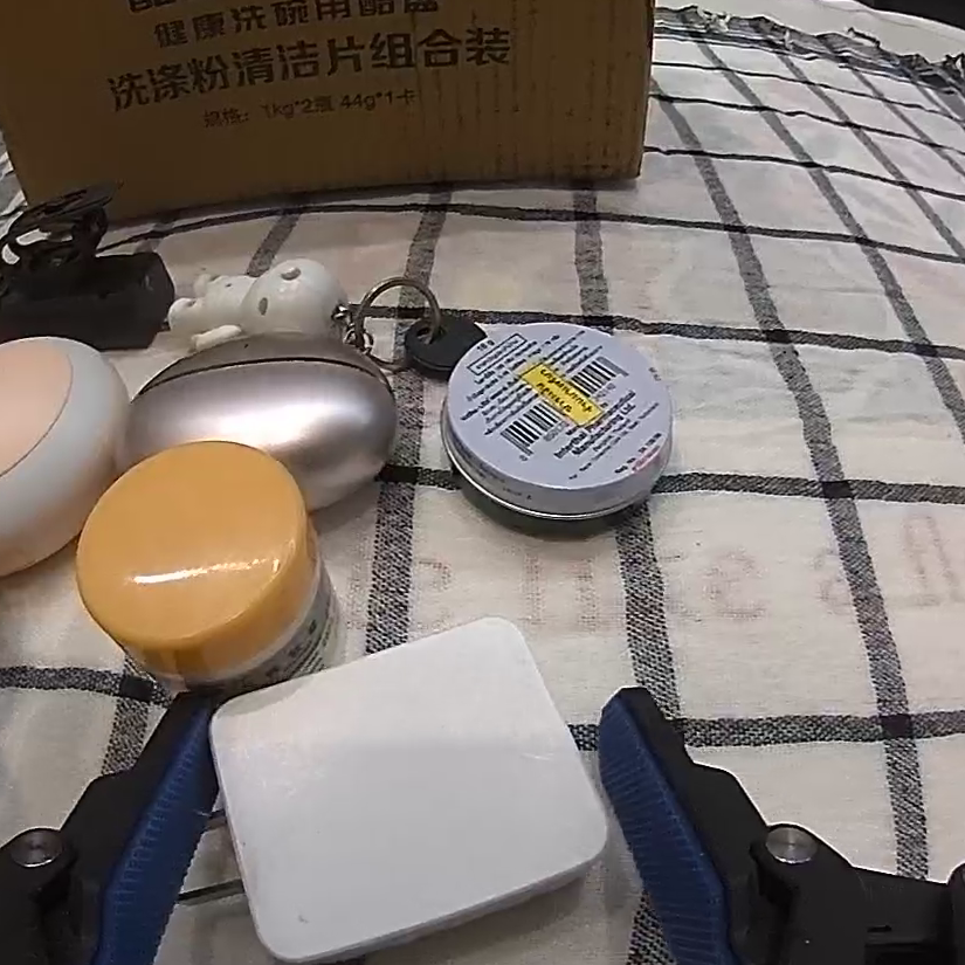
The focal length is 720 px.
Suppose the planner flips the frame vertically. Which side, left or right, holds the yellow disc?
=> left
Rotating the image by a half turn, which half holds the yellow disc, right or left?
=> right
